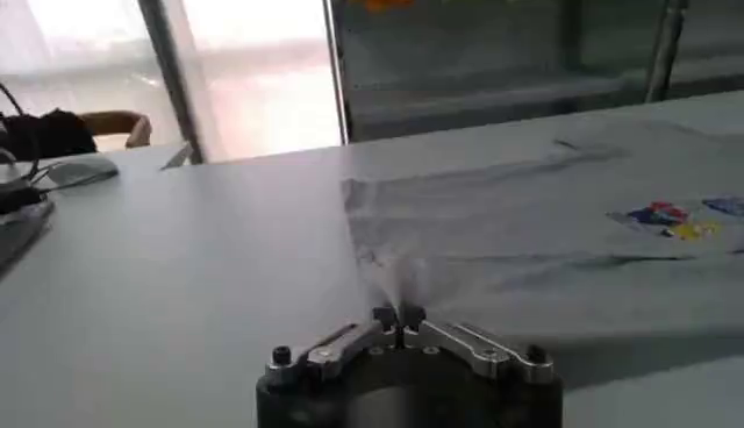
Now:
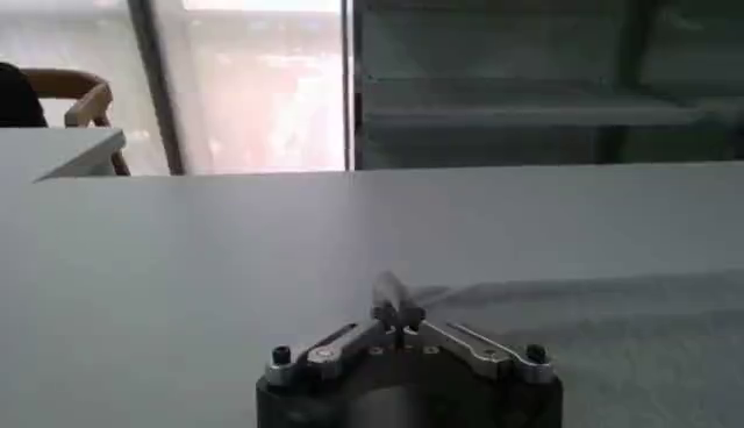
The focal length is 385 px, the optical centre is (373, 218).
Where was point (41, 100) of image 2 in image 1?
[94, 138]
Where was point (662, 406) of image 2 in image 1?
[474, 204]
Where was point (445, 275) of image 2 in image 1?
[393, 180]
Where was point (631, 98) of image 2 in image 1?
[569, 76]
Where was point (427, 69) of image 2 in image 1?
[402, 73]
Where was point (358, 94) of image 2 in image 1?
[346, 101]
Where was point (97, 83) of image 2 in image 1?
[138, 118]
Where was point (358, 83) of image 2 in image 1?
[345, 91]
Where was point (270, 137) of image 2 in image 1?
[279, 147]
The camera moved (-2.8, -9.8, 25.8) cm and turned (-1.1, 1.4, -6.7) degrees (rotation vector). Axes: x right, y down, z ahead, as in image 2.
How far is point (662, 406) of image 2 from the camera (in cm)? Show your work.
In image 1: (474, 204)
Lens distortion: small
With the camera's turn undone = (474, 204) rotated by (1.1, -1.4, 6.7) degrees = (465, 208)
Parallax in y = 208 - 406 = -198 px
Pixels from centre = 208 - 218 = -10 px
Depth = (focal length * move down - pixels from centre * move ahead) / parallax = (385 * (-9.8) - (-10) * 25.8) / (-198) = (-3773 - (-258)) / (-198) = -3515 / (-198) = 17.8 cm
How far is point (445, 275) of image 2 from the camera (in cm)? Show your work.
In image 1: (393, 180)
Lens distortion: small
With the camera's turn undone = (393, 180) rotated by (1.1, -1.4, 6.7) degrees = (388, 175)
Parallax in y = 175 - 275 = -100 px
Pixels from centre = 175 - 218 = -43 px
Depth = (focal length * move down - pixels from centre * move ahead) / parallax = (385 * (-9.8) - (-43) * 25.8) / (-100) = (-3773 - (-1109.4)) / (-100) = -2663.6 / (-100) = 26.6 cm
